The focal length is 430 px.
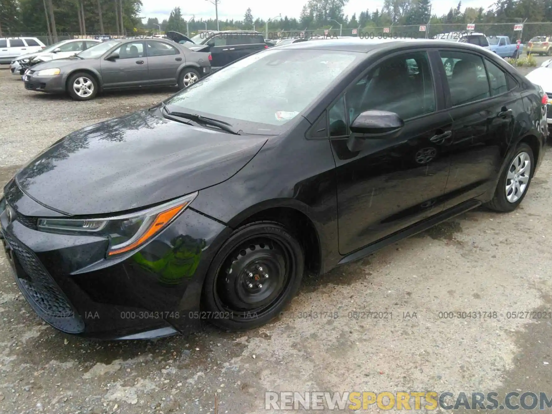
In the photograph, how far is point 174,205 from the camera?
213 cm

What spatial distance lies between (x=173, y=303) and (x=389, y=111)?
1.89m

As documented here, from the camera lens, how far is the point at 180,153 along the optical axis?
2430 millimetres

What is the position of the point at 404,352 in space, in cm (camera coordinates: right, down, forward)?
(74, 83, 250)

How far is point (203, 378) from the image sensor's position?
2267mm

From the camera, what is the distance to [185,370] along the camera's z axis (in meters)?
2.31

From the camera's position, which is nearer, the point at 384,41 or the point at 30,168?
the point at 30,168

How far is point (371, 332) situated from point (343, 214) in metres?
0.74

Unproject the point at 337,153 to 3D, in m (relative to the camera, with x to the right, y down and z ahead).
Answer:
(0.38, -0.33, 2.66)

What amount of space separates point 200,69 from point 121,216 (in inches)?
434

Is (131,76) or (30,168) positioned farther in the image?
(131,76)

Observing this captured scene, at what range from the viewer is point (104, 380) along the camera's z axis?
87.9 inches

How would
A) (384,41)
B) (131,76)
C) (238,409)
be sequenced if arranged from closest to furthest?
(238,409)
(384,41)
(131,76)

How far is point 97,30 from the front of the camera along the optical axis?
186 ft

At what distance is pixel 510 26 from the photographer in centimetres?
2811

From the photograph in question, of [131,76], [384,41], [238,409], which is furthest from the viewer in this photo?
[131,76]

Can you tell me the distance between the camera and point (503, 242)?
150 inches

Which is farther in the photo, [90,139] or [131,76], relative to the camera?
[131,76]

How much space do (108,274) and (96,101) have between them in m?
9.79

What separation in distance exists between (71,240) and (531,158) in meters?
4.27

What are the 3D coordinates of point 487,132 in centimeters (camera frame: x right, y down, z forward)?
(176, -62, 361)

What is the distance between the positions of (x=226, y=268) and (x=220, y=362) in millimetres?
512

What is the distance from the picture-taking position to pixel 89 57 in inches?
422
